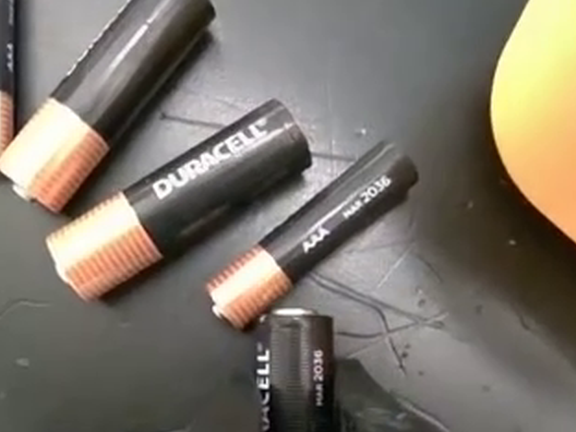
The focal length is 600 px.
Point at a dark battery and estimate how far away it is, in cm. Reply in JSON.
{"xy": [141, 228], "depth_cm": 10.6}
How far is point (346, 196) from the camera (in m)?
0.11
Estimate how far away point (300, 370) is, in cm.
9.8
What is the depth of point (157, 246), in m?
0.11
